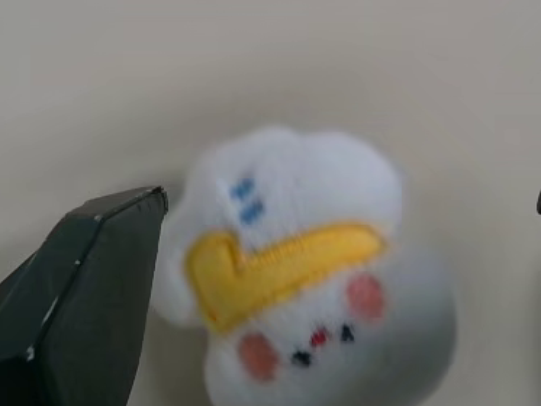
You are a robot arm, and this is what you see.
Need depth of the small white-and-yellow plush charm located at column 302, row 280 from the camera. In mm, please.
approximately 108 mm
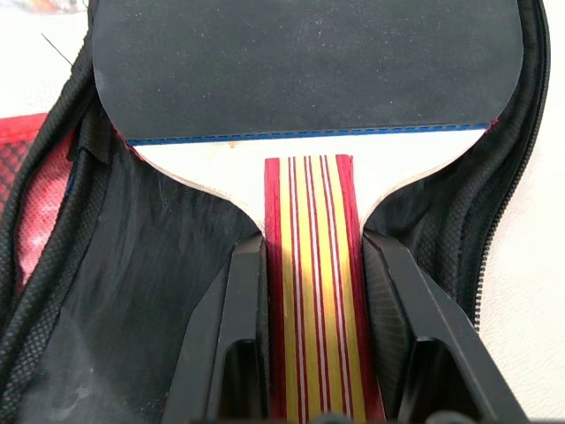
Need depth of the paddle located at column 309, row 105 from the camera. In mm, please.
approximately 114 mm
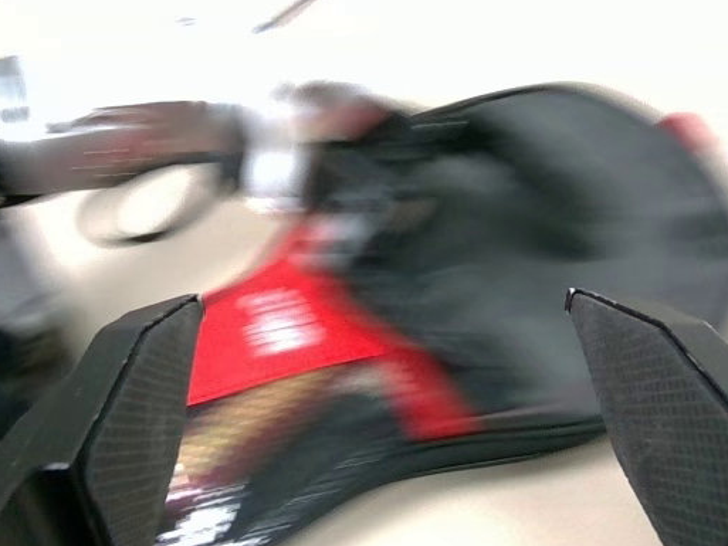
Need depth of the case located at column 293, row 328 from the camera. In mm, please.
approximately 243 mm
